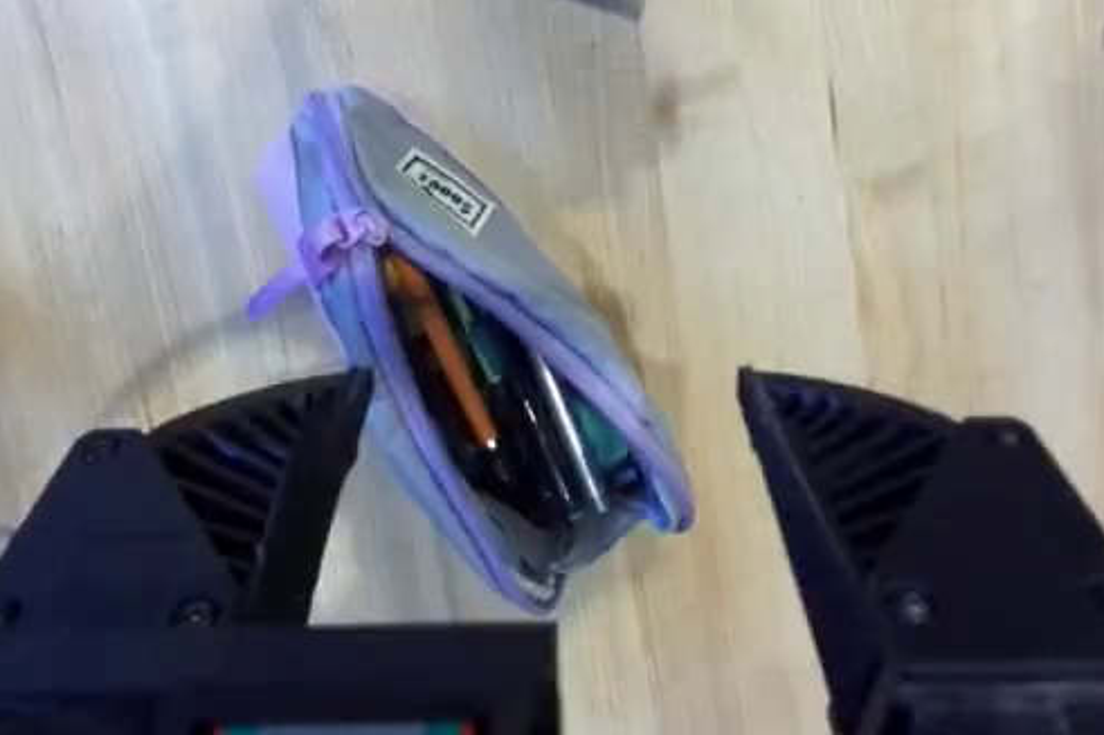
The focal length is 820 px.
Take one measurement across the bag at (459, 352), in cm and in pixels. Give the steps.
Physical size ≈ 22.1 cm
Endpoints: (276, 144), (620, 536)
Size in pixels = √((620 - 276)² + (536 - 144)²) = 522 px
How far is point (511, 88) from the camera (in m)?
0.368
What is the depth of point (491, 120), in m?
0.368
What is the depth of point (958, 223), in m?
0.415
